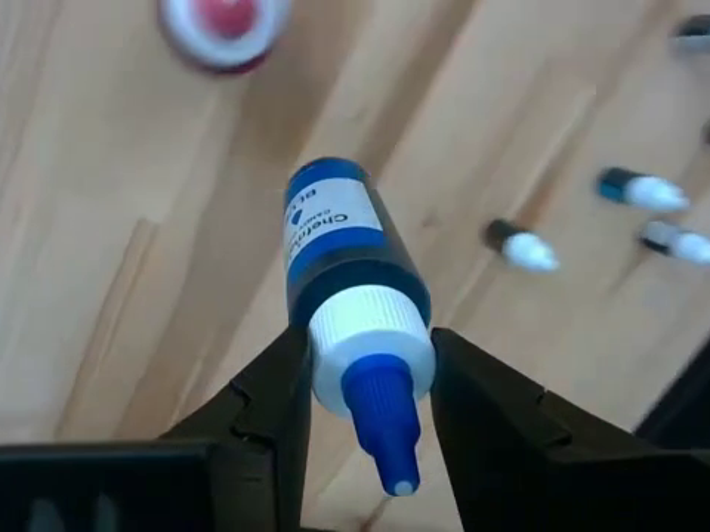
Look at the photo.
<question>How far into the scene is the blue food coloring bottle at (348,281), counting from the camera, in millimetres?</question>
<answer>109 mm.</answer>
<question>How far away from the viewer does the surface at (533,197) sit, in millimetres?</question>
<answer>285 mm.</answer>
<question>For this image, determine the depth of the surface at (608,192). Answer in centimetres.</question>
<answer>28.5 cm.</answer>
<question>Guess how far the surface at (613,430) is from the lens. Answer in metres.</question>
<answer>0.065 m.</answer>
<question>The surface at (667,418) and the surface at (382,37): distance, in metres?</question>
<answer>0.404 m.</answer>
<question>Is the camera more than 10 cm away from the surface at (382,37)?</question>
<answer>Yes.</answer>
